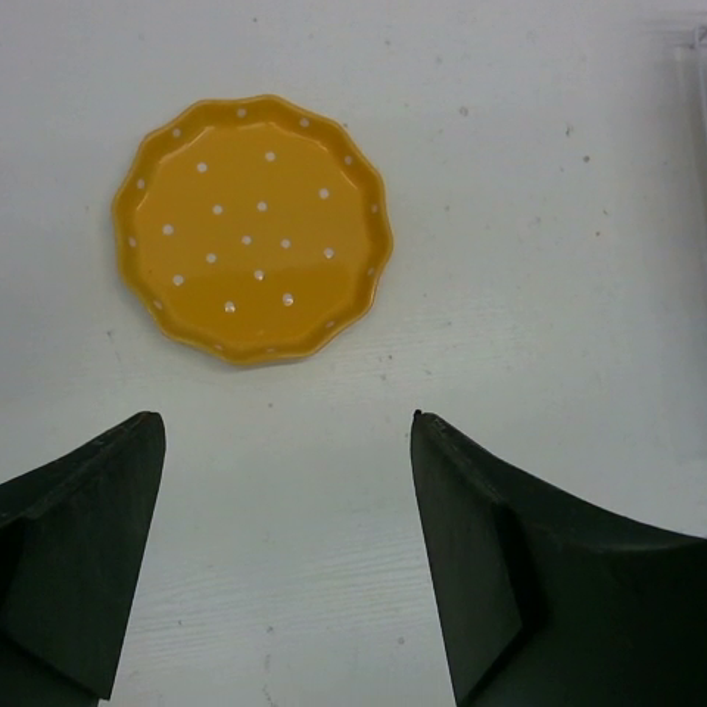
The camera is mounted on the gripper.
The yellow plate at (254, 226) lies ahead of the gripper tips, along the gripper axis, by 254 mm.
To line up with the yellow plate at (254, 226), the gripper must shift left.
